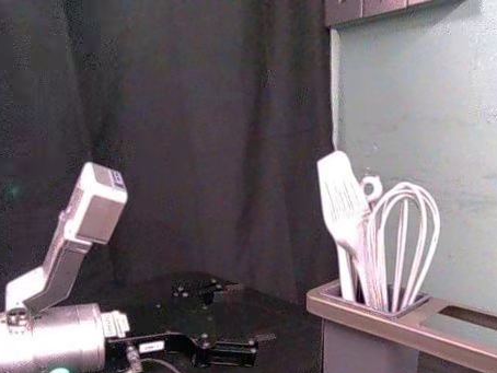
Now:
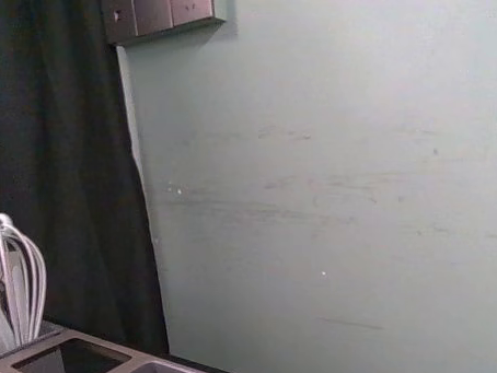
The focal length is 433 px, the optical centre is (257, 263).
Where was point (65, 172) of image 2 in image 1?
[269, 151]
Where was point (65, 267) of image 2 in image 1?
[255, 243]
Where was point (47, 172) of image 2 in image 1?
[254, 150]
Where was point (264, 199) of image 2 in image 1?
[481, 190]
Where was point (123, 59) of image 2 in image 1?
[335, 42]
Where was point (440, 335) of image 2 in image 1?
out of view
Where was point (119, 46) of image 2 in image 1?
[333, 29]
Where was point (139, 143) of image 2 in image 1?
[338, 127]
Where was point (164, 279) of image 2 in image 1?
hidden
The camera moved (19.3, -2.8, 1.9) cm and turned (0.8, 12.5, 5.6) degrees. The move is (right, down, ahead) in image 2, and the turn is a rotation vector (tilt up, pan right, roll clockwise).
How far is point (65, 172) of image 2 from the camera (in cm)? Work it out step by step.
Same point in image 1: (269, 151)
Lens distortion: small
Without the rotation = (269, 151) rotated by (-0.8, -12.5, -5.6) degrees = (163, 159)
Parallax in x = 163 - 65 = 98 px
Pixels from centre = 163 - 257 = -94 px
Depth = (focal length * move right - pixels from centre * move ahead) / parallax = (433 * 19.3 - (-94) * 1.9) / 98 = (8356.9 - (-178.6)) / 98 = 8535.5 / 98 = 87.1 cm
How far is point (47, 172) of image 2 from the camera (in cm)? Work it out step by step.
Same point in image 1: (254, 150)
Lens distortion: small
Without the rotation = (254, 150) rotated by (-0.8, -12.5, -5.6) degrees = (147, 159)
Parallax in x = 147 - 47 = 100 px
Pixels from centre = 147 - 257 = -110 px
Depth = (focal length * move right - pixels from centre * move ahead) / parallax = (433 * 19.3 - (-110) * 1.9) / 100 = (8356.9 - (-209)) / 100 = 8565.9 / 100 = 85.7 cm
